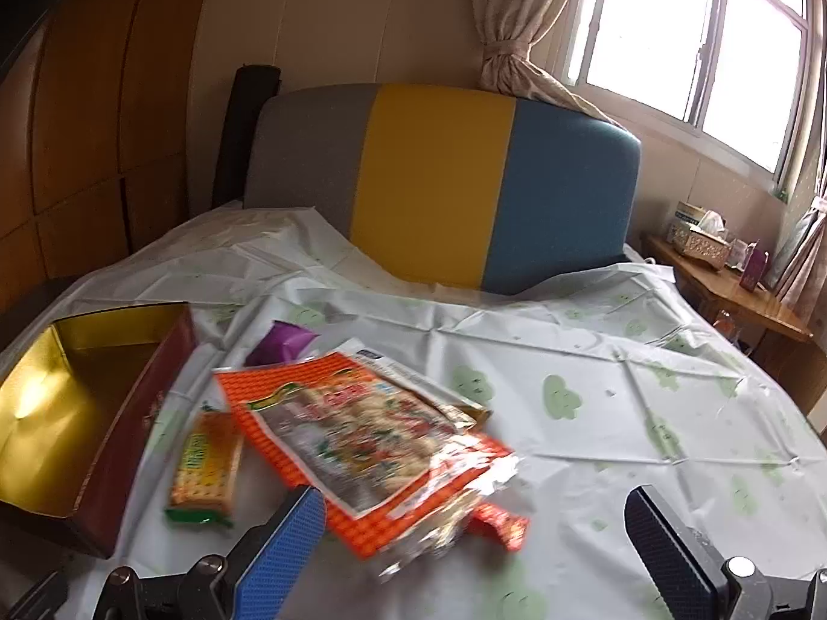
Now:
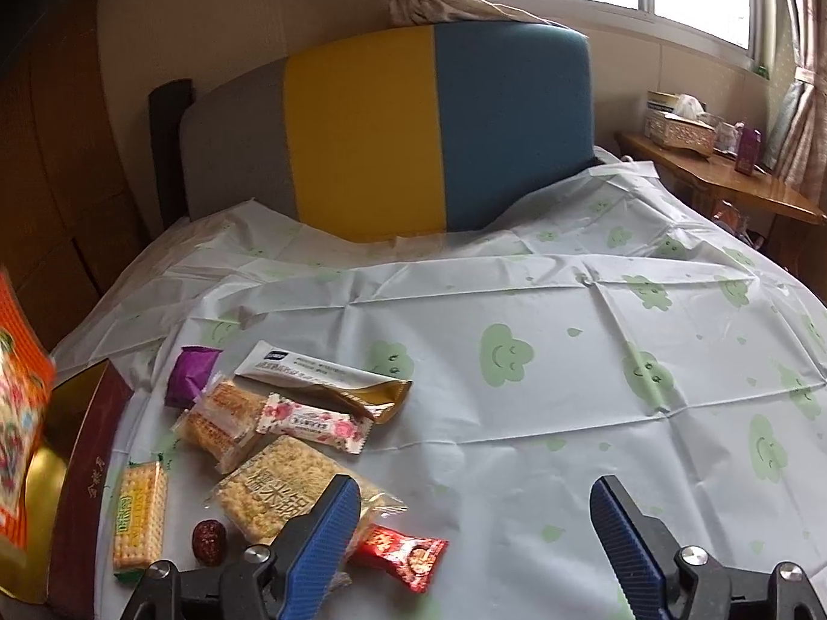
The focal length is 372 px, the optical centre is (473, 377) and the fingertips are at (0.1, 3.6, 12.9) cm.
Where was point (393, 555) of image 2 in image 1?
[494, 522]
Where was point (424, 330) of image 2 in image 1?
[500, 366]
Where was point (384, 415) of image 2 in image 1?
[476, 424]
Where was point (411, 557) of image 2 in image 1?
[504, 526]
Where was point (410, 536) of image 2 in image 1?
[505, 511]
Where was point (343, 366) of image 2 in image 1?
[431, 380]
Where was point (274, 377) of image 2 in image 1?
[372, 371]
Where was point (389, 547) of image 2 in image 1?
[490, 516]
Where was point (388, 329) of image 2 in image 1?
[470, 359]
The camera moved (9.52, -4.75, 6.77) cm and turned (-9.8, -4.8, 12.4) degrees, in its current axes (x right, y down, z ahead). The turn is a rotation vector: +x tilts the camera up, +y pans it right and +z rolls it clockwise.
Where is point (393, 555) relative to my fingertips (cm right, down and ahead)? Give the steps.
Match in image 1: (494, 522)
Lens distortion: too large to triangulate
Depth by eye ≈ 18.3 cm
Right of the camera ≈ -4.4 cm
Down from the camera ≈ 9.7 cm
Offset = (right, down, depth) − fingertips = (-4.4, 9.7, 18.3) − (0.1, 3.6, 12.9) = (-4.5, 6.1, 5.4) cm
Between the fingers? no
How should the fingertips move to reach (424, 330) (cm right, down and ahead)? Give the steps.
Match in image 1: (500, 366)
Lens distortion: small
Corrected for the turn = (500, 366) rotated by (9.8, 4.8, -12.4) degrees = (522, 292)
Disparity in x = 522 − 424 = 98 px
Pixels from centre = 522 − 473 = 49 px
Depth = (focal length × move right − pixels from centre × move ahead) ÷ disparity = (372 × 9.52 − 49 × 6.77) ÷ 98 = (3541.44 − 331.73) ÷ 98 = 3209.71 ÷ 98 = 32.8 cm
Right of the camera = (x − centre x) × depth ÷ focal length = (424 − 473) × 32.8 ÷ 372 = -4.3 cm
Down from the camera = (y − centre y) × depth ÷ focal length = (330 − 377) × 32.8 ÷ 372 = -4.1 cm
Offset = (right, down, depth) − fingertips = (-4.3, -4.1, 32.8) − (0.1, 3.6, 12.9) = (-4.4, -7.7, 19.9) cm
Between the fingers? no
